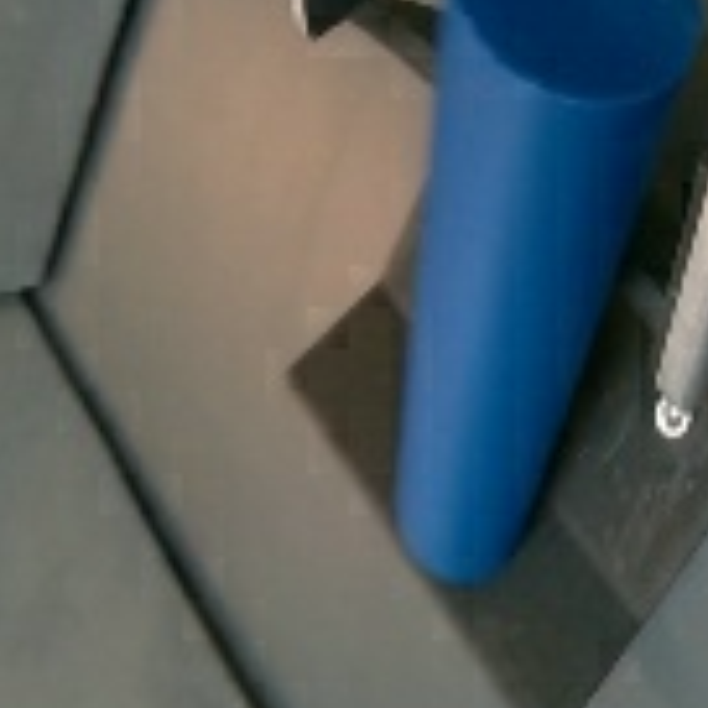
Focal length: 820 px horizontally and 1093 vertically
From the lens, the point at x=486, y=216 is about 134 mm away.
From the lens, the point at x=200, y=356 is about 354 mm away.
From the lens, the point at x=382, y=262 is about 288 mm away.
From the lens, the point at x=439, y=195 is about 145 mm away.
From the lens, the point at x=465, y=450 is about 186 mm away.
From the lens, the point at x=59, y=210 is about 397 mm away.
